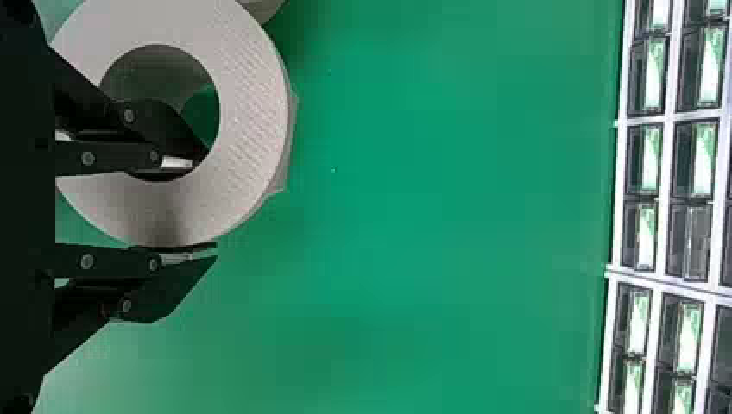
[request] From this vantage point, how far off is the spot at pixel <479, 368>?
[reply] 0.361 metres
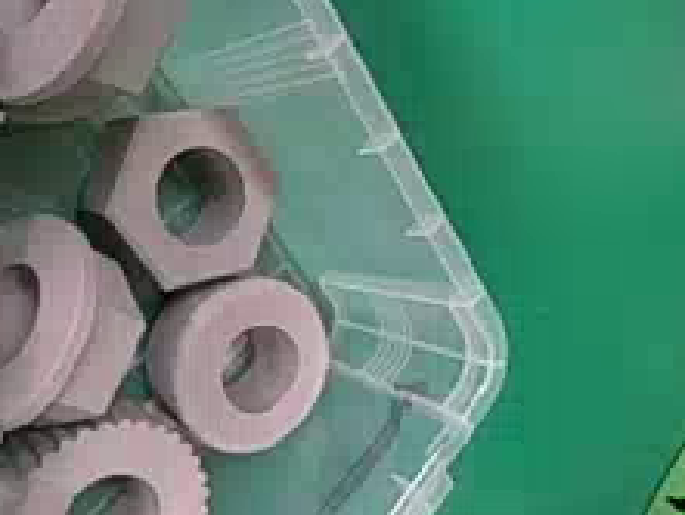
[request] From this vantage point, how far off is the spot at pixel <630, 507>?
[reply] 0.728 metres
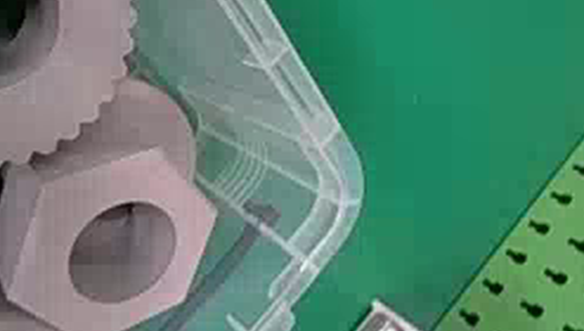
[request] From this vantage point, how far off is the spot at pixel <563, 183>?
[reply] 0.713 metres
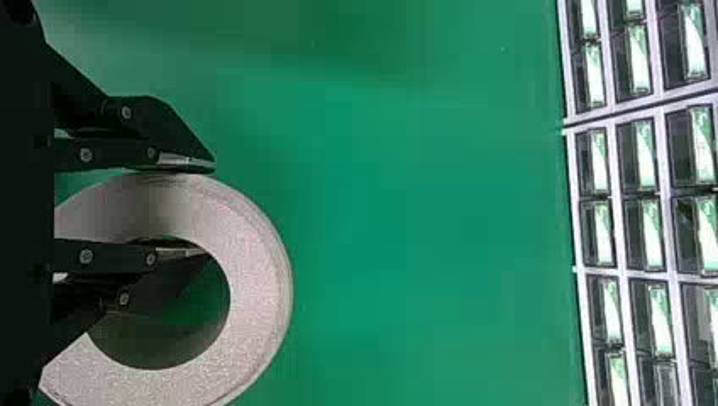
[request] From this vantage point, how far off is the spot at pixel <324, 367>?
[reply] 0.267 metres
